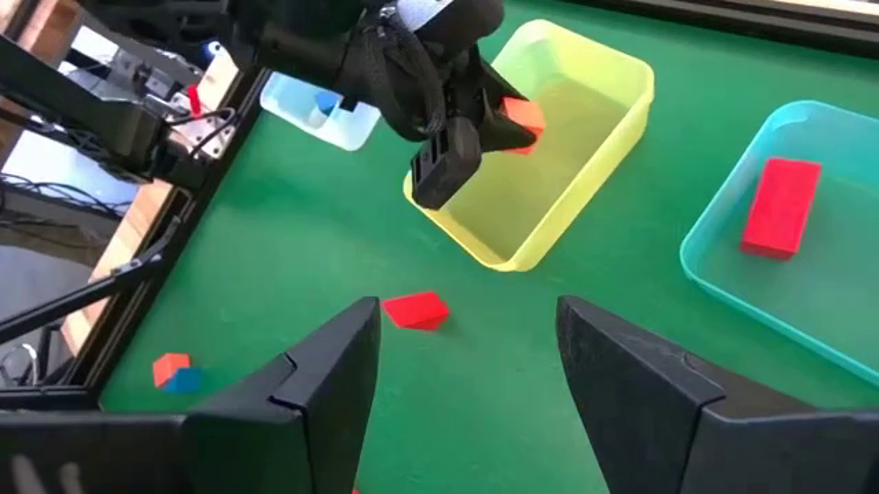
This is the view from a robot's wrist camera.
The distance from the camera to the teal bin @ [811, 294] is 30.2 cm.
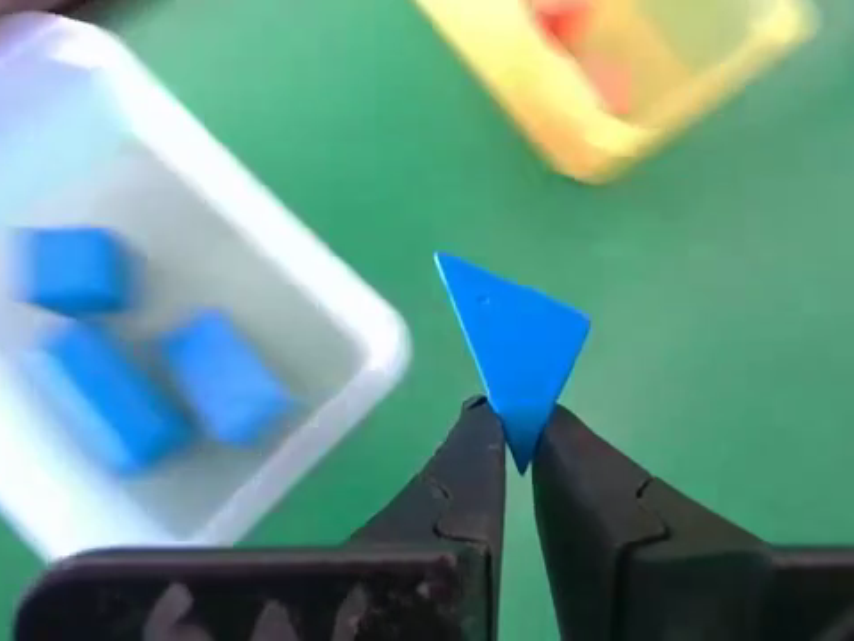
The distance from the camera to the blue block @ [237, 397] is 22.9 cm.
